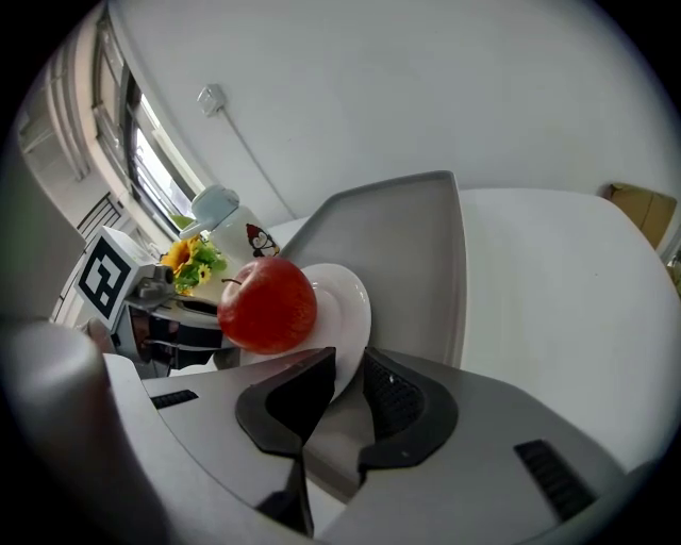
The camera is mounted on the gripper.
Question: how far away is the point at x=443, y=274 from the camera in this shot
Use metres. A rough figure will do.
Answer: Somewhere near 0.13 m.

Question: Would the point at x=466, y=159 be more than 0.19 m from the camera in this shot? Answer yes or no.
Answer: yes

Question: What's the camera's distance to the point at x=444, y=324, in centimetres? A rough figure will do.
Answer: Roughly 11 cm.

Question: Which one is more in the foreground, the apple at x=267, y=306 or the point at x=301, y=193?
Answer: It's the apple at x=267, y=306.

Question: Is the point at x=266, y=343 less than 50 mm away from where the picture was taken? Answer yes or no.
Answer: no

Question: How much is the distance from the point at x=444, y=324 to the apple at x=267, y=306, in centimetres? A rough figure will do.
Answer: Straight line: 13 cm.

